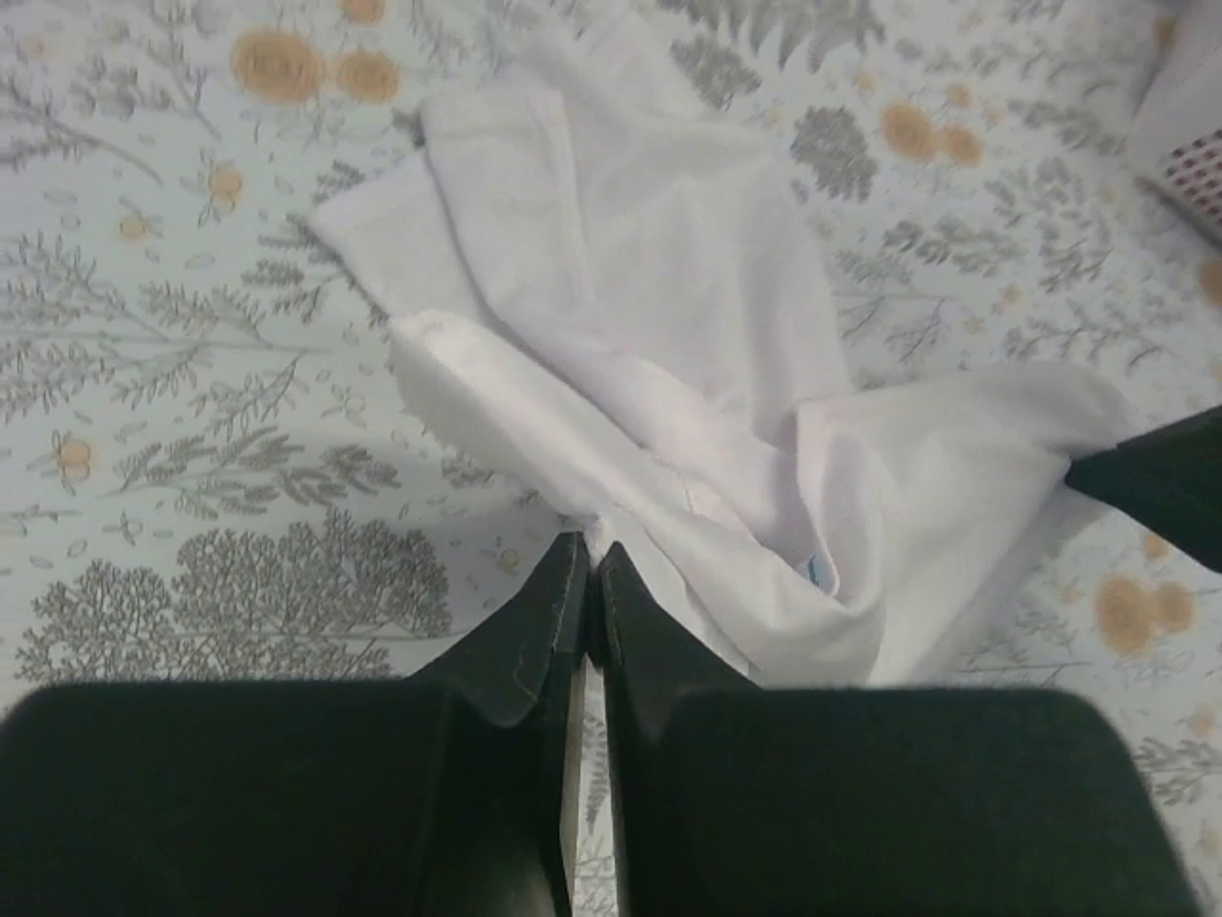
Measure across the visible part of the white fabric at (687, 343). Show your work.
Physical size ≈ 35.1 cm
Opposite edges: (426, 138), (1009, 595)
Size in the image = √((1009 − 426)² + (595 − 138)²) = 741 px
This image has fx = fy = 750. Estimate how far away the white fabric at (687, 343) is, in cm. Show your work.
Distance = focal length × physical size / size in the image = 750 × 35.1 / 741 = 35.5 cm
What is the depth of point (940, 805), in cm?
3.0
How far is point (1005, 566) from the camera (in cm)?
34.9
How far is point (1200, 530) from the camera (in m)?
0.303
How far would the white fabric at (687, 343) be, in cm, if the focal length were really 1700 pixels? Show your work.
Distance = focal length × physical size / size in the image = 1700 × 35.1 / 741 = 80.5 cm
